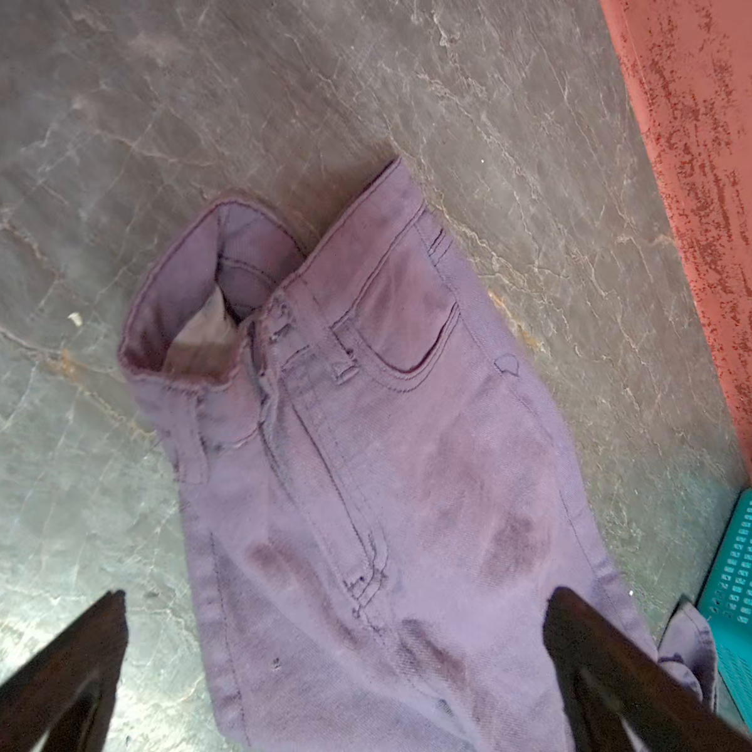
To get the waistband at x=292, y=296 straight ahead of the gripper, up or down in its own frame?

up

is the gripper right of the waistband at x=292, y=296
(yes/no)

yes

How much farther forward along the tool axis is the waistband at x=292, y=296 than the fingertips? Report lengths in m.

about 0.124 m

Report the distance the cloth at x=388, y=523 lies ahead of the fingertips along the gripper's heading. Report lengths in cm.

about 11.0 cm

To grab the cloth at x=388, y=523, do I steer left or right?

right

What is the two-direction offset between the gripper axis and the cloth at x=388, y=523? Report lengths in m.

0.029 m to the right, 0.087 m down

